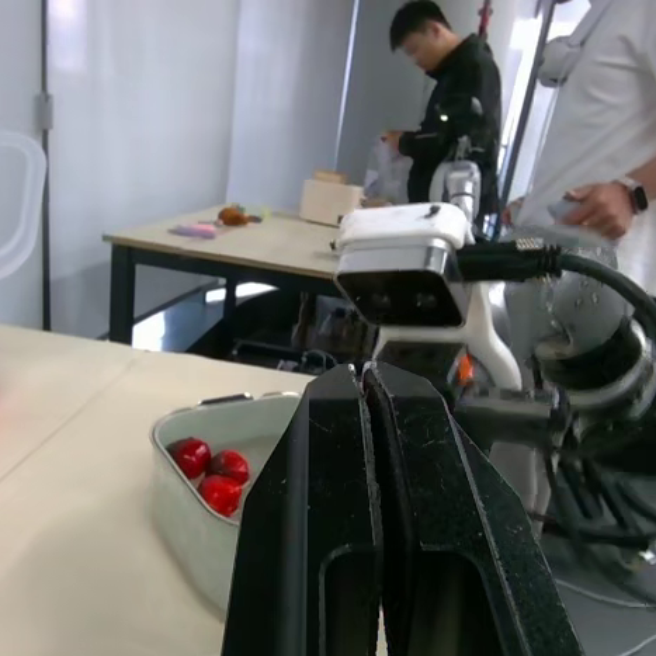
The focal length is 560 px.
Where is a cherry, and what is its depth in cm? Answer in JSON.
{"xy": [191, 453], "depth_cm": 38.0}
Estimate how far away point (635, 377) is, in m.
0.287
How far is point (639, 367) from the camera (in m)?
0.285
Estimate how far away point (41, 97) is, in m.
1.145
